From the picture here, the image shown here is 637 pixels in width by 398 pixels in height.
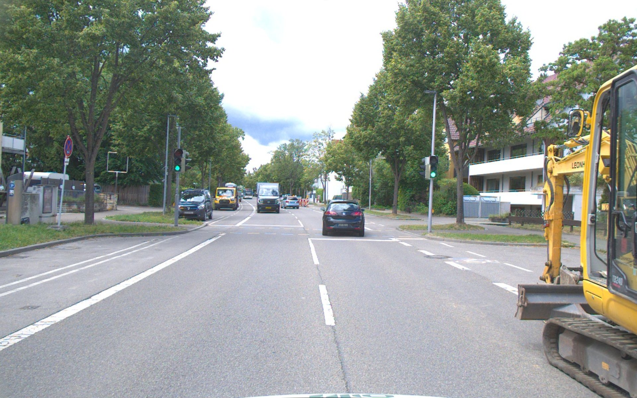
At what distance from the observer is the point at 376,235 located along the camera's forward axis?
2295cm

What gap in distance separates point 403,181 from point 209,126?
22803mm

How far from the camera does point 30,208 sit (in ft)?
58.4

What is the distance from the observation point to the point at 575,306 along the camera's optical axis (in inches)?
226

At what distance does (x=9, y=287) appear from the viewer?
8.70 meters

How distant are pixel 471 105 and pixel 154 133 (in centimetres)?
1952

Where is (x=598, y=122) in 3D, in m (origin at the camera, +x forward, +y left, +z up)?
(4.69, -2.41, 0.61)

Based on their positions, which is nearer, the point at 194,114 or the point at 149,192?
the point at 194,114

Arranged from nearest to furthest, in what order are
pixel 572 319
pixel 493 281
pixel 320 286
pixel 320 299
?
1. pixel 572 319
2. pixel 320 299
3. pixel 320 286
4. pixel 493 281

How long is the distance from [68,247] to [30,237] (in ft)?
3.89

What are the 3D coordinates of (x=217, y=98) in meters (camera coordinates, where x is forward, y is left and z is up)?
(35.54, 7.06, 6.19)

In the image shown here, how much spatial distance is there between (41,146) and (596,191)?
2128 inches

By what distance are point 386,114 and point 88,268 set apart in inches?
1265

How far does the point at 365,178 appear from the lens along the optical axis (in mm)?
68407

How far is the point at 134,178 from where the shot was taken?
163ft

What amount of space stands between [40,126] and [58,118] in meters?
2.69

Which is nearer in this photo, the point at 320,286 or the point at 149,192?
the point at 320,286

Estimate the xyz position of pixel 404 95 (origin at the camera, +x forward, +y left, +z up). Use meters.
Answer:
(27.31, -4.11, 4.88)

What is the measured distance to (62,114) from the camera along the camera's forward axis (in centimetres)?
2104

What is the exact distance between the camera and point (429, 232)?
2440 centimetres

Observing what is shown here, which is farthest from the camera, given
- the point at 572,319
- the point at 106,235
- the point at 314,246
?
the point at 106,235

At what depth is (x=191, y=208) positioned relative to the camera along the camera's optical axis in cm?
3021

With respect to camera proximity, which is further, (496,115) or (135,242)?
(496,115)
